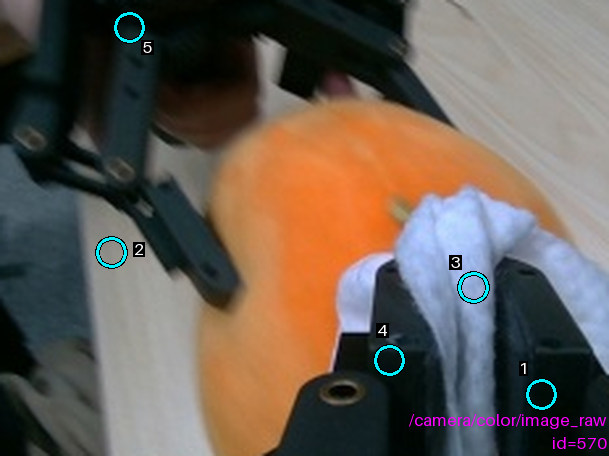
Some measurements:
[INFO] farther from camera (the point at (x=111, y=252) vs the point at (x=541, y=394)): The point at (x=111, y=252)
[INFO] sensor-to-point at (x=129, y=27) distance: 17.6 centimetres
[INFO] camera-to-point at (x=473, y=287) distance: 8.5 centimetres
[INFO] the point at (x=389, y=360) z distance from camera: 7.0 centimetres
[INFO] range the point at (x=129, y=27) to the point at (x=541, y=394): 15.6 centimetres
